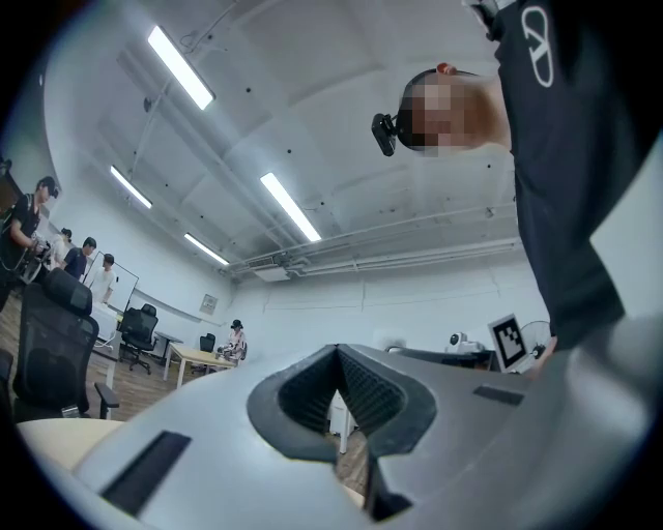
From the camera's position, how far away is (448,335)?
85.87 inches

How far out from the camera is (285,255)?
3635 mm

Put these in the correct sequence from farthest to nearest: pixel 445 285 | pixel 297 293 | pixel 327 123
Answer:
pixel 297 293 → pixel 445 285 → pixel 327 123

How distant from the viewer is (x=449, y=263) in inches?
107.89

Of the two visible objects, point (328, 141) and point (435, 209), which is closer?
point (328, 141)

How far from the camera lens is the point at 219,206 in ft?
9.433

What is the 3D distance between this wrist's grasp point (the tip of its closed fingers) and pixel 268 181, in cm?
202.3

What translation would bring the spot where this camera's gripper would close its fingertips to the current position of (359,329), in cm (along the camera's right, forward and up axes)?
(49.6, 271.5, -115.6)

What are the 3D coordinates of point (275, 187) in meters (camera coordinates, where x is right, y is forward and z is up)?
(-0.714, 1.727, 0.962)

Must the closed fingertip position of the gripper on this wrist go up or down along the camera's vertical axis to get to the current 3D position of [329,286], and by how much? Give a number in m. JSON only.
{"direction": "down", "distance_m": 0.406}

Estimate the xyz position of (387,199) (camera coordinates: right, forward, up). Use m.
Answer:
(1.034, 2.743, 1.277)

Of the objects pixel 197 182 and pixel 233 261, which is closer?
pixel 197 182

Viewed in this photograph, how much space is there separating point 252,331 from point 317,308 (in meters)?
2.009

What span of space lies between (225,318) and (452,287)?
6.198m

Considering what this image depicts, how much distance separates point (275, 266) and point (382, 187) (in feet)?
9.252

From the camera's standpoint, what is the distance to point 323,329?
3.078m

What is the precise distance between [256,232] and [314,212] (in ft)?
5.099

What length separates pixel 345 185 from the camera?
102.16 inches

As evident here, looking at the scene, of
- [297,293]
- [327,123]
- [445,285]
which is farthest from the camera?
[297,293]

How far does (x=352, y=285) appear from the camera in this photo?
3.352m

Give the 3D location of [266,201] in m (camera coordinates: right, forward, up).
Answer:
(-1.342, 2.871, 1.312)

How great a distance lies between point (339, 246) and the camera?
3.454 metres

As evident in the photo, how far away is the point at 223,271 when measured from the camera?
4553 millimetres

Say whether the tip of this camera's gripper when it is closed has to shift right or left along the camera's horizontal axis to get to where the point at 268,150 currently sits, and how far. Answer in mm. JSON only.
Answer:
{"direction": "left", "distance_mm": 1041}

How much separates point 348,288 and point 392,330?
1.249 metres

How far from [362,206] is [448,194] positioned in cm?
170.7

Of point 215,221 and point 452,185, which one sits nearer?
point 452,185
